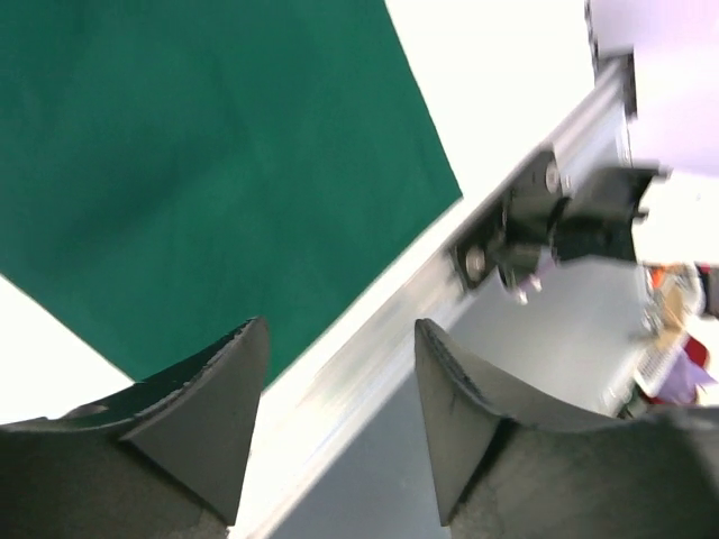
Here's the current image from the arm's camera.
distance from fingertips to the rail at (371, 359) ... 27.1 centimeters
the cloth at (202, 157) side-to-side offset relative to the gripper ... 9.7 centimeters left
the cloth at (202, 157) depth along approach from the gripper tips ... 15.6 centimeters
